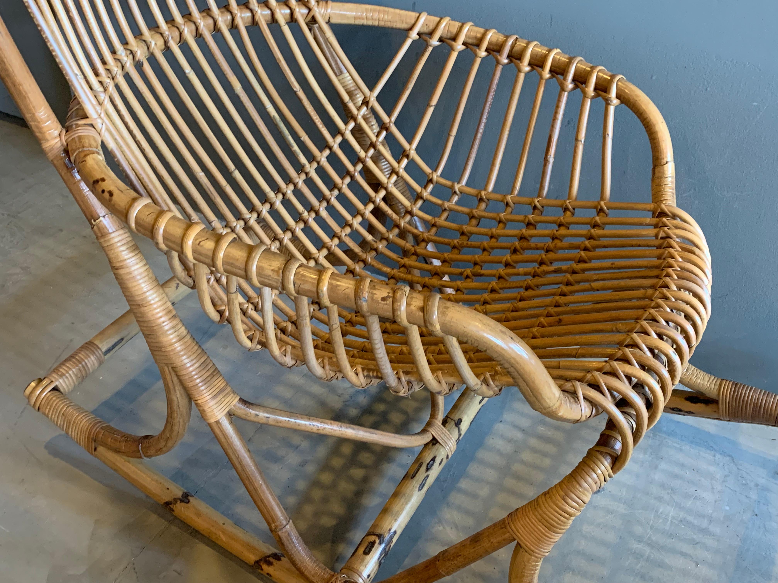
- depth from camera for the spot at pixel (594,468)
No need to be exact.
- 0.90 m
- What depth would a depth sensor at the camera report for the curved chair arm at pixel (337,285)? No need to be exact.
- 0.83 m
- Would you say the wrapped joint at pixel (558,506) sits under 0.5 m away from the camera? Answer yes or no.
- No
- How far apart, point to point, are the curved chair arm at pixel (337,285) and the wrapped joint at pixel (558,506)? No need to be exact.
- 0.30 m
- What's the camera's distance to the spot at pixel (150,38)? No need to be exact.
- 1.13 m
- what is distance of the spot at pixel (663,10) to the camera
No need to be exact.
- 1.16 m
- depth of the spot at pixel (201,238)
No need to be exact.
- 0.87 m
